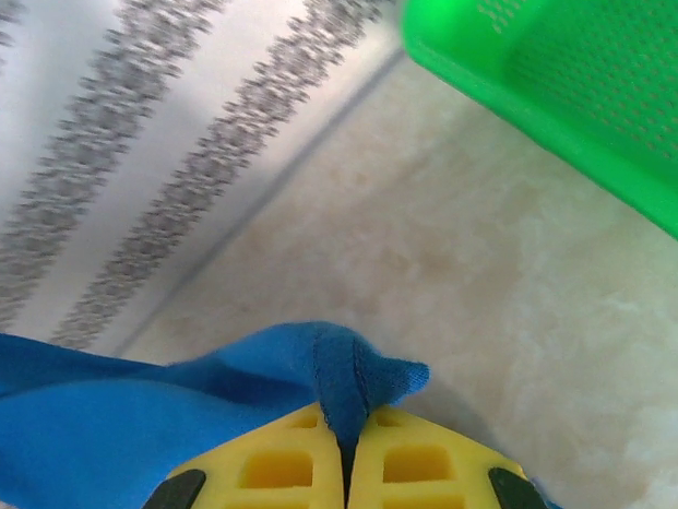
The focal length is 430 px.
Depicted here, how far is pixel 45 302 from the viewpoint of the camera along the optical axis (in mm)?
673

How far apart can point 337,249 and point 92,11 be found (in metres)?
0.318

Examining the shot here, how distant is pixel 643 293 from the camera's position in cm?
26.0

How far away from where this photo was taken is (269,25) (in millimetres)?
440

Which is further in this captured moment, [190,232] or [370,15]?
[190,232]

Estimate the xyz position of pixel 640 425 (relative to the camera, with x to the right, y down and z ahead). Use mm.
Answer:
(173, 98, 243)

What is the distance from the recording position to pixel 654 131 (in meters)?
0.278

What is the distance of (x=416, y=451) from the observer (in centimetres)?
7.1

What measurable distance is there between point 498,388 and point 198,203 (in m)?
0.460

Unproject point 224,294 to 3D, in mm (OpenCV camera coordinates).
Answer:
(-157, 55, 587)

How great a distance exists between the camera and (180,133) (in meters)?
0.509

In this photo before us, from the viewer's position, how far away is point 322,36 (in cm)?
46.2

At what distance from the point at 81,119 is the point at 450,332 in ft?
1.450

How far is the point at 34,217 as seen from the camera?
1.794ft

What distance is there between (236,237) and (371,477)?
56.9 centimetres

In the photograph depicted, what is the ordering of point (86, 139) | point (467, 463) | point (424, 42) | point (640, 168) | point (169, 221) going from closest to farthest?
point (467, 463), point (640, 168), point (424, 42), point (86, 139), point (169, 221)

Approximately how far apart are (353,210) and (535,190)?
188 millimetres

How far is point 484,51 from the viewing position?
35.1cm

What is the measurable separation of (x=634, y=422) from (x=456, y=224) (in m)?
0.185

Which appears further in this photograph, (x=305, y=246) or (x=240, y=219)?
(x=240, y=219)

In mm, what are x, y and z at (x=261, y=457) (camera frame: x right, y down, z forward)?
(-13, 33, 70)

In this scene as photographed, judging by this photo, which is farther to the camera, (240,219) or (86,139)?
(240,219)

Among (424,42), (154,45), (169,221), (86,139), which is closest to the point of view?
(424,42)
